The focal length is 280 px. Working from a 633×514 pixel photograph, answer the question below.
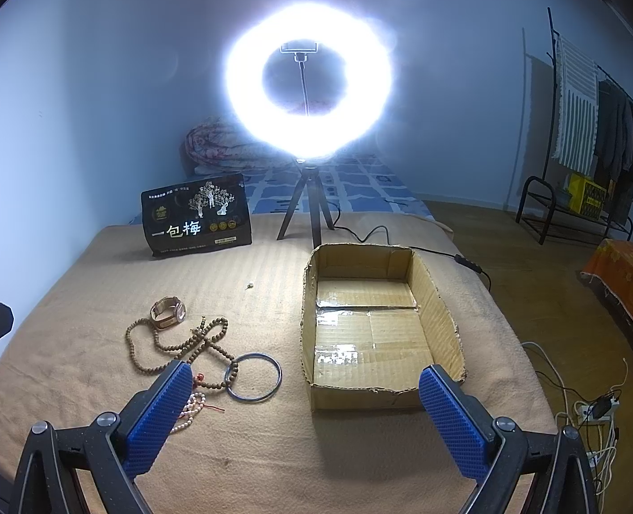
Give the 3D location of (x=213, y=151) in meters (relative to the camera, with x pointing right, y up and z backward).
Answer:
(-0.480, 0.513, -1.181)

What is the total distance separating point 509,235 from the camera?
1.468 metres

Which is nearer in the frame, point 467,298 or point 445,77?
point 467,298

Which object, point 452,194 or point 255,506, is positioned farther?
point 452,194

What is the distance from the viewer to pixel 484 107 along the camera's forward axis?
4.820ft

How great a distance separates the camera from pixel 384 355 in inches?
12.85

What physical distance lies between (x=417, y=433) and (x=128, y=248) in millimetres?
725

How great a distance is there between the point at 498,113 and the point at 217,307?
2.152 metres

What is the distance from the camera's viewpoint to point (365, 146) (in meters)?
1.713

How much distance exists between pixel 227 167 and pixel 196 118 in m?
0.432

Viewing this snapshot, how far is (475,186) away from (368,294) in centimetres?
187.0

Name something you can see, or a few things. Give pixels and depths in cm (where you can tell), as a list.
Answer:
- clothes rack (587,150)
- bangle (253,376)
- watch (168,312): 40.1 cm
- box (372,324): 37.6 cm

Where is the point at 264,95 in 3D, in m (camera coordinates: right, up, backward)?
(-0.092, 0.305, -0.444)

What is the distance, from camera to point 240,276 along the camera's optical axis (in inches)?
19.19

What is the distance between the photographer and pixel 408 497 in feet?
0.580

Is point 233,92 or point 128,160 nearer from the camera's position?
point 233,92

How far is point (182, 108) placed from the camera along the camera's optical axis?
112.9cm

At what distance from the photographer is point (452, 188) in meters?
1.827
